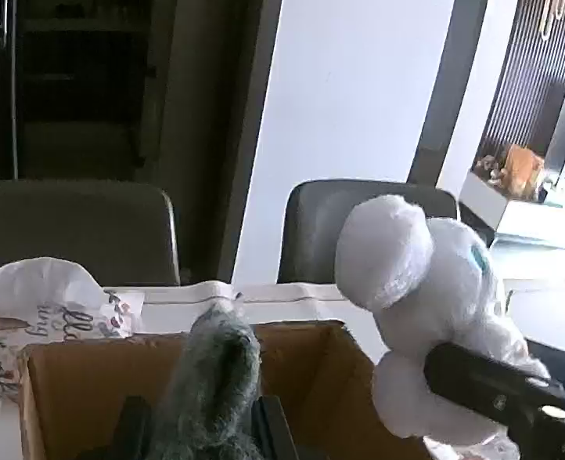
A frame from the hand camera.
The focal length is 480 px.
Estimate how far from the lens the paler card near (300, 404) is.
Not in this picture
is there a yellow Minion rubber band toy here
No
